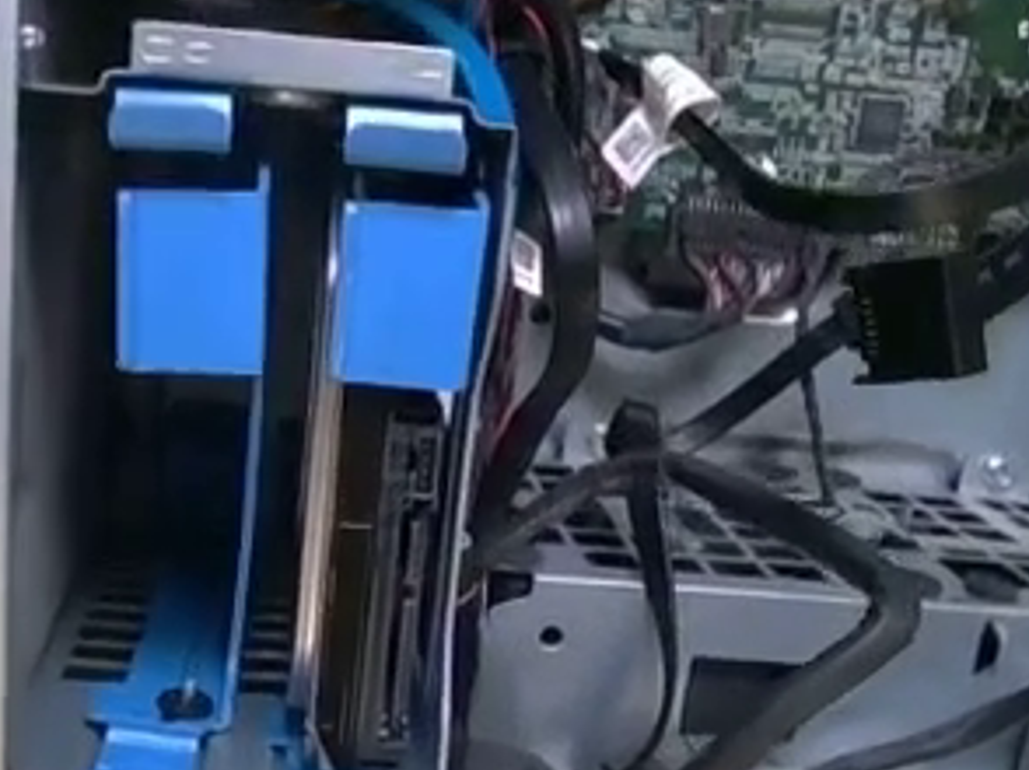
Tell me the width of the black connector near (x=915, y=306) in the real world. (Unit: inches)
-> 0.6 in.
Tell me the distance from the viewpoint to the black connector near (x=915, y=306).
a) 10.5 in
b) 18.2 in
c) 31.6 in
d) 6.1 in
-> d
